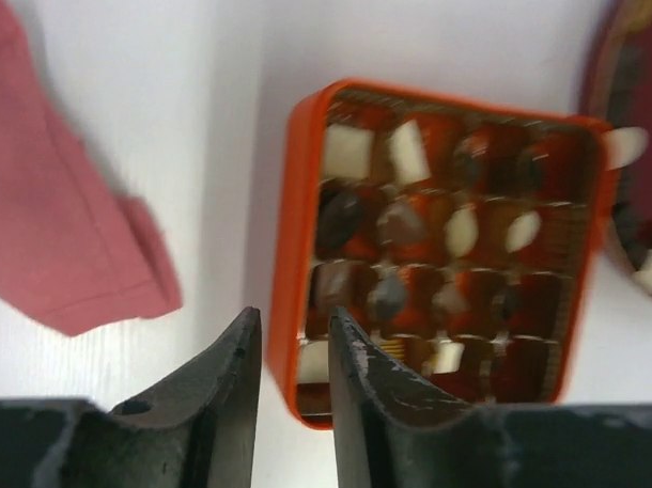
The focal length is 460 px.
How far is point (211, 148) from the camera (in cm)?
26.3
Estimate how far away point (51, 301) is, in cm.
23.5
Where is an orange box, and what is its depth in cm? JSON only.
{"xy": [511, 346], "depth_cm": 29.7}
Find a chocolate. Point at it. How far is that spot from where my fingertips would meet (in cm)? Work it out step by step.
Where the fingertips would meet: at (294, 316), depth: about 14.9 cm
Chocolate: at (341, 214), depth: about 25.9 cm
Ahead = object depth - fingertip depth = 25.9 - 14.9 = 11.0 cm
Right of the fingertips: about 2.5 cm
Down from the fingertips: about -4.3 cm
Straight-line distance = sqrt(ahead^2 + right^2 + down^2) = sqrt(11.0^2 + 2.5^2 + (-4.3)^2) = 12.1 cm
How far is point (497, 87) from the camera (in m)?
0.303
